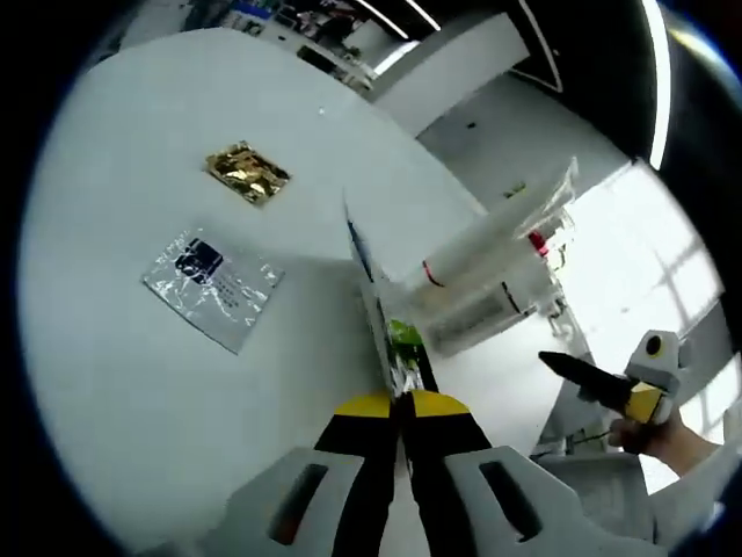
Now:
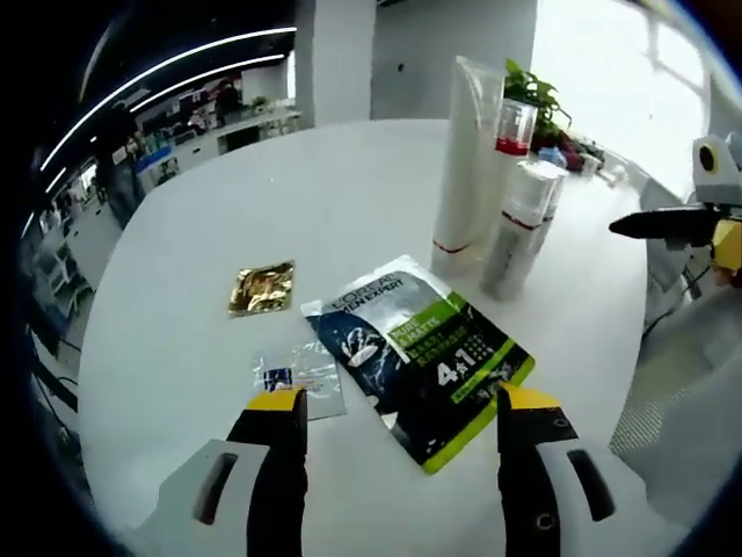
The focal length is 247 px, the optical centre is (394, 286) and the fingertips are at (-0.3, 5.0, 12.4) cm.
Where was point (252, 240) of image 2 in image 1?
[272, 131]
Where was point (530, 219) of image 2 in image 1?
[521, 303]
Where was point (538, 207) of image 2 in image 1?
[533, 298]
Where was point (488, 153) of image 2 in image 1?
[523, 233]
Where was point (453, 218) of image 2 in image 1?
[454, 258]
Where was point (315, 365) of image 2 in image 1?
[248, 280]
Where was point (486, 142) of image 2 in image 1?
[531, 223]
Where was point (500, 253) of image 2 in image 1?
[473, 312]
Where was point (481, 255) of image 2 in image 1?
[449, 305]
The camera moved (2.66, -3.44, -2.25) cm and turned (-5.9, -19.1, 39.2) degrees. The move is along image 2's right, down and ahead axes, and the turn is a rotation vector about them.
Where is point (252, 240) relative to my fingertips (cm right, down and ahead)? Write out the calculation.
Same point in image 1: (272, 131)
Lens distortion: large, but it mostly cancels out here
Corrected for the turn = (272, 131) rotated by (5.9, 19.1, -39.2) degrees = (286, 200)
Disparity in y = 200 − 240 = -40 px
Pixels from centre = 200 − 286 = -86 px
Depth = (focal length × move down − pixels from centre × move ahead) ÷ disparity = (247 × (-3.44) − (-86) × (-2.25)) ÷ (-40) = (-849.68 − 193.5) ÷ (-40) = -1043.18 ÷ (-40) = 26.1 cm
Right of the camera ≈ -17.5 cm
Down from the camera ≈ -5.5 cm
Offset = (right, down, depth) − fingertips = (-17.5, -5.5, 26.1) − (-0.3, 5.0, 12.4) = (-17.2, -10.5, 13.7) cm
Is that point where the fingertips would close? no
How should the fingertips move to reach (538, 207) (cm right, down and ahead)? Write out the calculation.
Same point in image 1: (533, 298)
Lens distortion: large, but it mostly cancels out here
Corrected for the turn = (533, 298) rotated by (5.9, 19.1, -39.2) degrees = (626, 121)
Disparity in x = 626 − 538 = 88 px
Pixels from centre = 626 − 394 = 232 px
Depth = (focal length × move right − pixels from centre × move ahead) ÷ disparity = (247 × 2.66 − 232 × (-2.25)) ÷ 88 = (657.02 − (-522)) ÷ 88 = 1179.02 ÷ 88 = 13.4 cm
Right of the camera ≈ 9.3 cm
Down from the camera ≈ -5.1 cm
Offset = (right, down, depth) − fingertips = (9.3, -5.1, 13.4) − (-0.3, 5.0, 12.4) = (9.6, -10.1, 1.0) cm
Is that point where the fingertips would close? no
